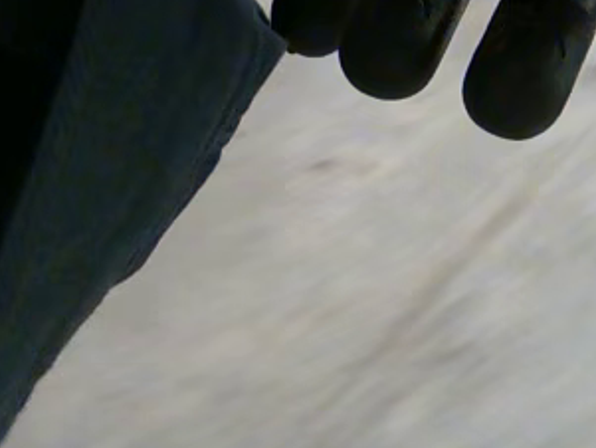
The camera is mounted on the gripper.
### I want to know how far point <319, 298> is from the camera. Answer in centimetres.
65 cm

### How far does point <446, 121> lie from the point of view of this shot? Answer in centimetres.
76 cm

### What's the camera's distance to point <583, 119>? Answer in centimetres.
74 cm

### What distance is point <507, 351> from the camera at? Answer in centimetres.
60 cm

